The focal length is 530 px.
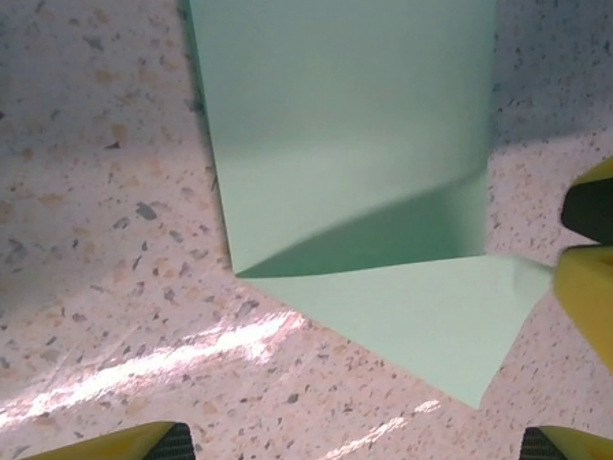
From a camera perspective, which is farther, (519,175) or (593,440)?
(519,175)

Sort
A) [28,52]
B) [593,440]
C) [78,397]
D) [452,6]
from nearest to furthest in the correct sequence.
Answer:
1. [593,440]
2. [28,52]
3. [78,397]
4. [452,6]

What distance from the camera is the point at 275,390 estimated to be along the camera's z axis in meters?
0.158

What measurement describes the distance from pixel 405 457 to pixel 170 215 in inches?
5.38

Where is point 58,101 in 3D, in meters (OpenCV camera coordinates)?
(-0.049, -0.025, 0.110)

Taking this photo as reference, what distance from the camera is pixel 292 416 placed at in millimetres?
164

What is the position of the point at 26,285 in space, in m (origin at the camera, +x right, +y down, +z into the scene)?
(-0.058, 0.012, 0.115)

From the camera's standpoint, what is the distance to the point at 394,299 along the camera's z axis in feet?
0.572

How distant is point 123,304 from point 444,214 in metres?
0.106

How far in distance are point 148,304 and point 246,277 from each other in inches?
1.03

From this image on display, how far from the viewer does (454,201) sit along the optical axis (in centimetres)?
18.0

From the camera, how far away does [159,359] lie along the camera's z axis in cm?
13.5

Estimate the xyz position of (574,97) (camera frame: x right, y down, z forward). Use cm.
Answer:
(10.5, -5.2, 20.3)

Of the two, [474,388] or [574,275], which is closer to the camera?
[574,275]

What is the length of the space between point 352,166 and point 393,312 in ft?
0.176

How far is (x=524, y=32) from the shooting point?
0.179 metres

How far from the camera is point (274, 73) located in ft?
0.438

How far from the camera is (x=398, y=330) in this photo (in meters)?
0.180

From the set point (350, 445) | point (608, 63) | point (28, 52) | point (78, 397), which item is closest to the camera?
point (28, 52)

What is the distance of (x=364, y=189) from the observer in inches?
6.20

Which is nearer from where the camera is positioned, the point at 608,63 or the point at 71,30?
the point at 71,30

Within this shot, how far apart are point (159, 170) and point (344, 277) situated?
6.4 centimetres

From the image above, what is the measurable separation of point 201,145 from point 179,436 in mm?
67
